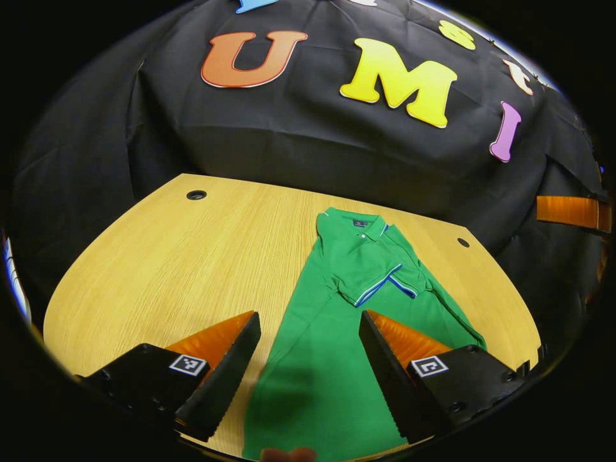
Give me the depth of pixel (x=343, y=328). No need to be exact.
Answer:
About 234 millimetres.
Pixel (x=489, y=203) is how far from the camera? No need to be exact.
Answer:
About 579 millimetres.
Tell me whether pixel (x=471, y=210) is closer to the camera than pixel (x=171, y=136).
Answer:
No.
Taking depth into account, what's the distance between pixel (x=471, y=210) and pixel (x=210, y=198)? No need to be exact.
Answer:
About 900 millimetres.
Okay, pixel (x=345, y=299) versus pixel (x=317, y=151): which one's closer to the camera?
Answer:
Pixel (x=345, y=299).
